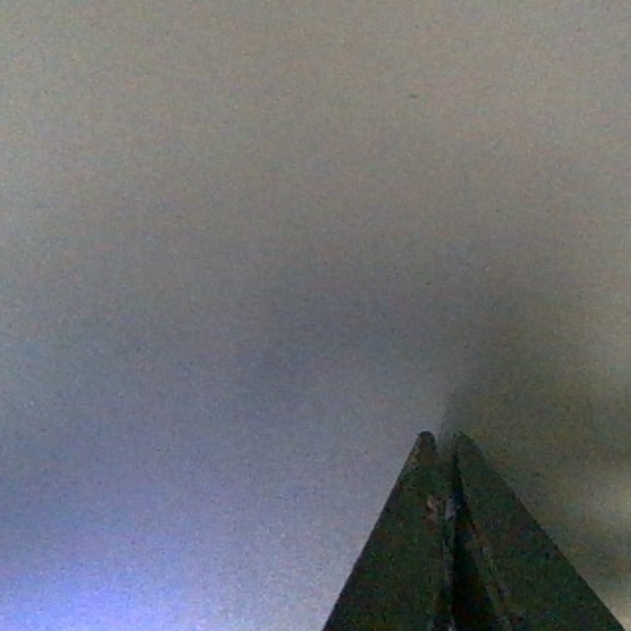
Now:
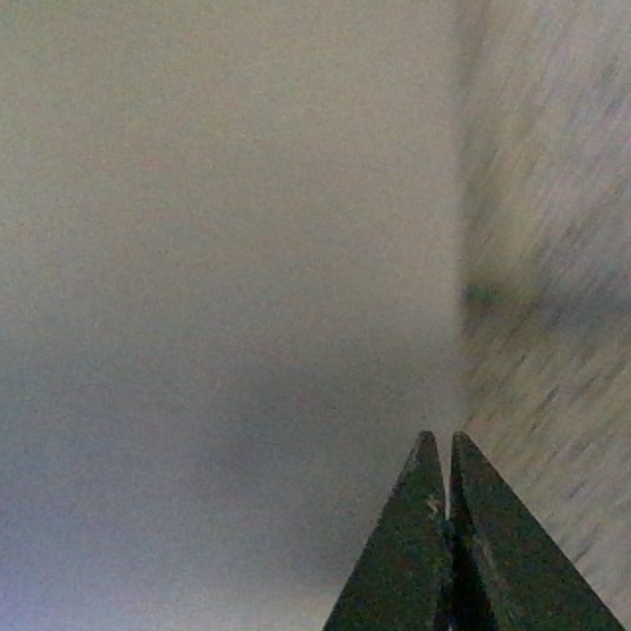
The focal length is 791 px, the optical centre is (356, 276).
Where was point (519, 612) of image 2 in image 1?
on the gripper
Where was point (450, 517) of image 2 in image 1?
on the gripper
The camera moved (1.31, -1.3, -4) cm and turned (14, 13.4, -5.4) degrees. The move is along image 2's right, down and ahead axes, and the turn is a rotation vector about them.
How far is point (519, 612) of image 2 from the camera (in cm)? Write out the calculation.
Same point in image 1: it moves with the camera, so can't triangulate
Depth ≈ 6.9 cm
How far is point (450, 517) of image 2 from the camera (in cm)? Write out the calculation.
Same point in image 1: it moves with the camera, so can't triangulate
Depth ≈ 8.6 cm
